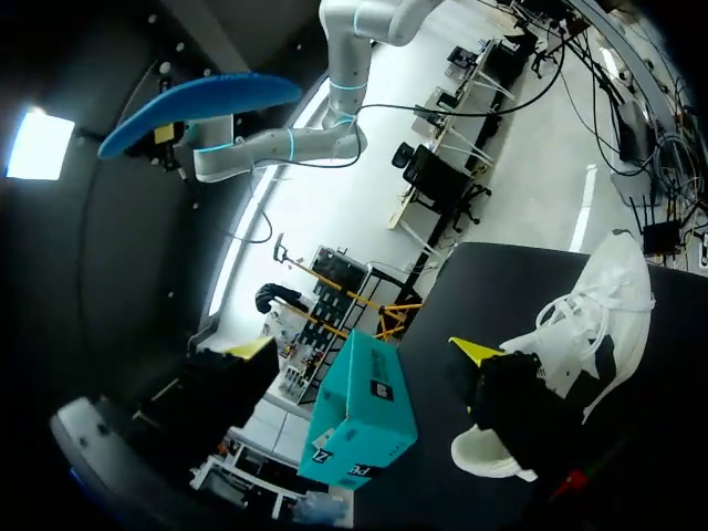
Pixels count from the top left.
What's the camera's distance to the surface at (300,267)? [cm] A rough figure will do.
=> 246
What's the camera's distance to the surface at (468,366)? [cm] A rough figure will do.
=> 8
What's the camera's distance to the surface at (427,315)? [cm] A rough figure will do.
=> 65
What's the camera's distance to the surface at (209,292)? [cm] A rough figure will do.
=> 311
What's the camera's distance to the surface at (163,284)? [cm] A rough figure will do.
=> 254
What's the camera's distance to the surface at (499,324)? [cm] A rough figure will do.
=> 34
